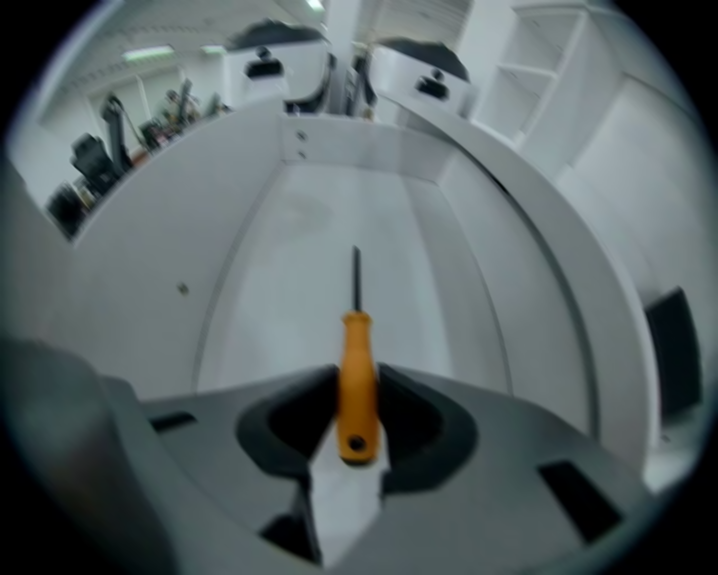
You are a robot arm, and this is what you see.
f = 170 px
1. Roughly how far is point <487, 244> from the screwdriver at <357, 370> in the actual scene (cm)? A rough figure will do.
21 cm
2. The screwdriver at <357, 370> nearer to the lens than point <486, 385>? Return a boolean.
true
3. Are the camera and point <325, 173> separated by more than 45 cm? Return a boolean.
false
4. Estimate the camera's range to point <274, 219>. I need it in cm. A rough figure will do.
17 cm
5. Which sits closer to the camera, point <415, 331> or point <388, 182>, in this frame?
point <415, 331>
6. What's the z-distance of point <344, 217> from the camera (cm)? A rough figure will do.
19 cm
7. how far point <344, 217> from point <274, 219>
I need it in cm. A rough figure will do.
8 cm
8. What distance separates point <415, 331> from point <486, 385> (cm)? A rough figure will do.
9 cm
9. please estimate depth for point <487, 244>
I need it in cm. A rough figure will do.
18 cm
